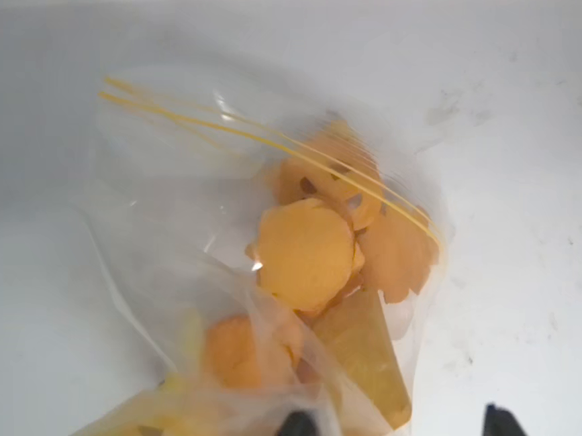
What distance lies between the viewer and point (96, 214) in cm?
22.1

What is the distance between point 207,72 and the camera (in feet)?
0.743

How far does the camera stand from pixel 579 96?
9.41 inches

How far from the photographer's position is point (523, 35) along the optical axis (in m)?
0.238

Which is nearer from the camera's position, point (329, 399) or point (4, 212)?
point (329, 399)

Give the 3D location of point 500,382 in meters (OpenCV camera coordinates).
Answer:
(0.112, 0.083, 0.228)

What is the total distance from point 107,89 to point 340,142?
0.349 feet

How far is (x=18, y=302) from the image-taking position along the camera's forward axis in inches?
8.57

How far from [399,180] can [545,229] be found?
91 mm

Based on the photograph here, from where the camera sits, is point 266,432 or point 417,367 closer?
point 266,432

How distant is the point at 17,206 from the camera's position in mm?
219

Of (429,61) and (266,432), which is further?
(429,61)

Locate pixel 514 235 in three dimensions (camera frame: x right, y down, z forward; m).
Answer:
(0.125, 0.010, 0.232)

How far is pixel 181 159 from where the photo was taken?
0.736 ft

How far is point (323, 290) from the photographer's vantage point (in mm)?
195

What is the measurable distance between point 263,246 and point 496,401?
0.481 ft

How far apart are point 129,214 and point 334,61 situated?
0.387 feet

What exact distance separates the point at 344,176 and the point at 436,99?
73 mm

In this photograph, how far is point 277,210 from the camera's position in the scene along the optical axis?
0.203 metres

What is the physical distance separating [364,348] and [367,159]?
8.1cm

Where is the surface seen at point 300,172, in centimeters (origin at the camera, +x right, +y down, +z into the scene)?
(0.6, -2.1, 21.4)
